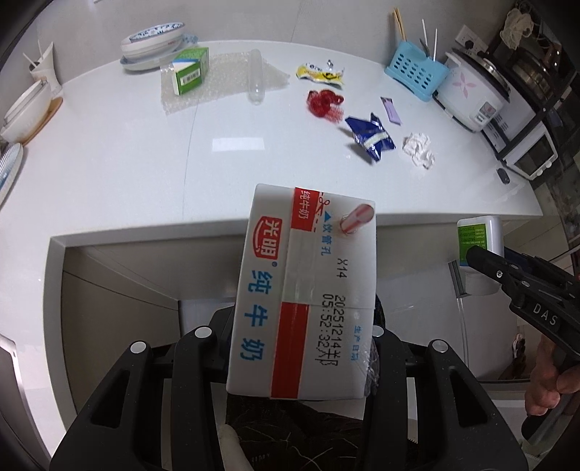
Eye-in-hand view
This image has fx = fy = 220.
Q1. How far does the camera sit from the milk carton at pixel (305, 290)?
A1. Looks like 6.5 cm.

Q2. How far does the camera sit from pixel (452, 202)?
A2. Looks like 30.2 cm.

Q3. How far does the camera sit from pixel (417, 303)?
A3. Looks like 114.2 cm.

